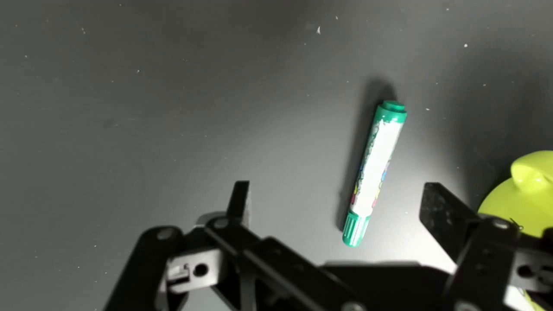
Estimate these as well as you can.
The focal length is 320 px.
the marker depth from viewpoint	0.223 m
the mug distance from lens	0.218 m
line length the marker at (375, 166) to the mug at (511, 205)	0.096 m
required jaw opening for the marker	0.019 m
